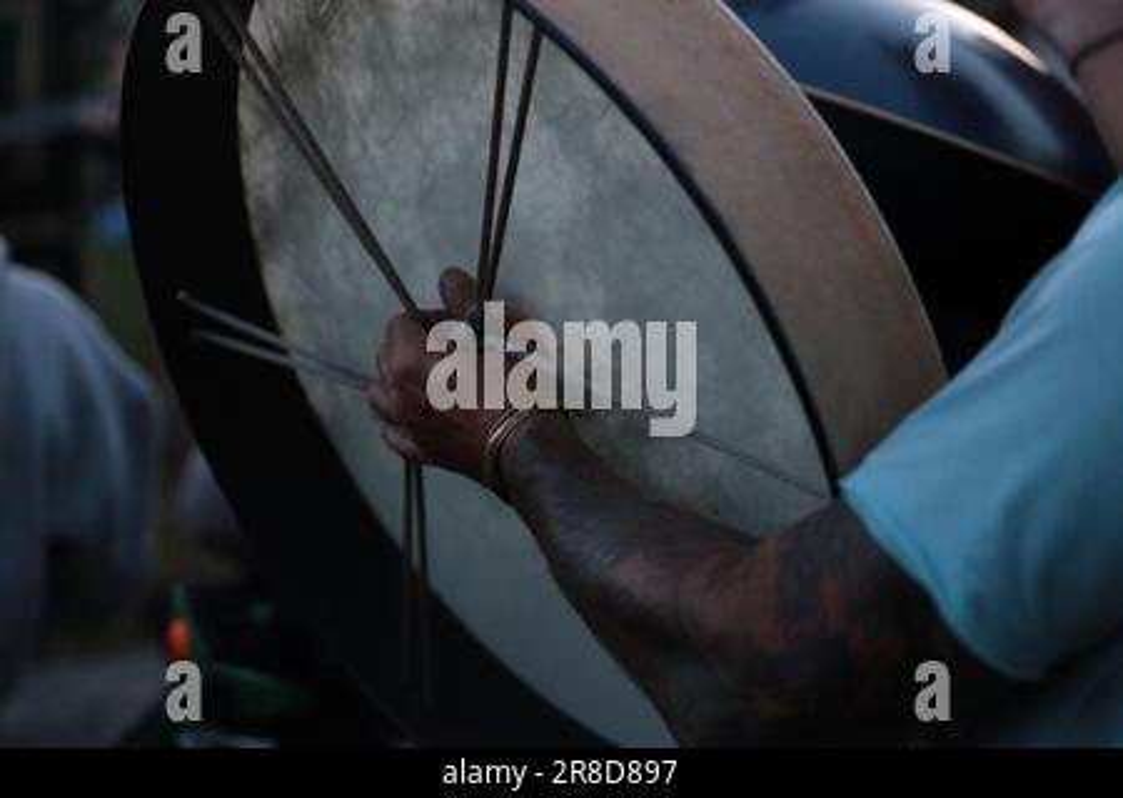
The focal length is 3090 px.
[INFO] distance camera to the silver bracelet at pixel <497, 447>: 2.29 m
